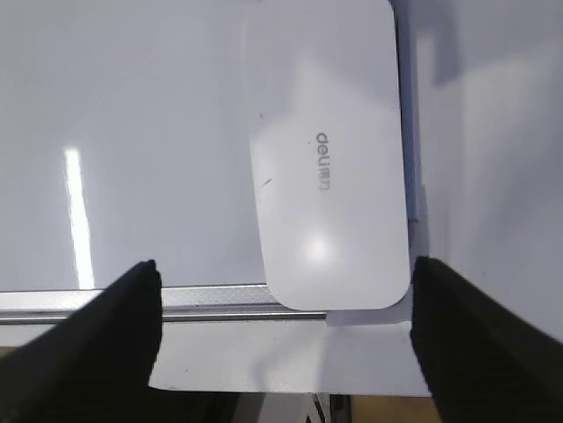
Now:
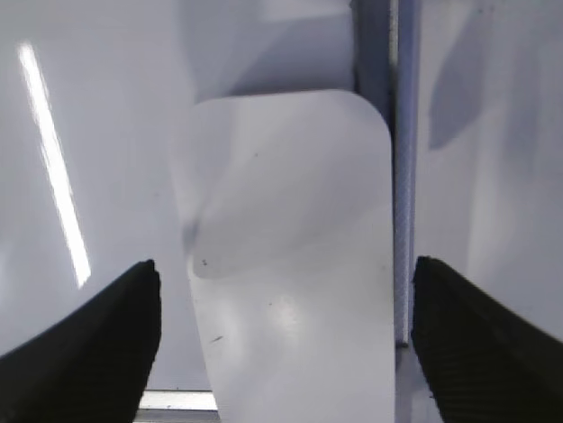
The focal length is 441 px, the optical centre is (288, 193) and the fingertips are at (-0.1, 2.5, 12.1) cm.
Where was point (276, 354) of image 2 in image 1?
[313, 188]
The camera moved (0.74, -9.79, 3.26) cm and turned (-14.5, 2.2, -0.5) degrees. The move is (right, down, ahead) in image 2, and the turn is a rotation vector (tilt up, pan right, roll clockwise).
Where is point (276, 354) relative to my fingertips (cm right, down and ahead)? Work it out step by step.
In image 1: (313, 188)
Lens distortion: small
Without the rotation = (313, 188) rotated by (14.5, -2.2, 0.5) degrees = (297, 74)
Shift in y = 74 - 354 = -280 px
Pixels from centre = 74 - 193 = -119 px
Depth = (focal length * move down - pixels from centre * move ahead) / shift = (441 * (-9.79) - (-119) * 3.26) / (-280) = (-4317.39 - (-387.94)) / (-280) = -3929.45 / (-280) = 14.0 cm
Right of the camera = (x - centre x) * depth / focal length = (276 - 288) * 14.0 / 441 = -0.4 cm
Down from the camera = (y - centre y) * depth / focal length = (354 - 193) * 14.0 / 441 = 5.1 cm
From the fingertips = (right, down, depth) - fingertips = (-0.4, 5.1, 14.0) - (-0.1, 2.5, 12.1) = (-0.3, 2.6, 1.9) cm
Between the fingers? no
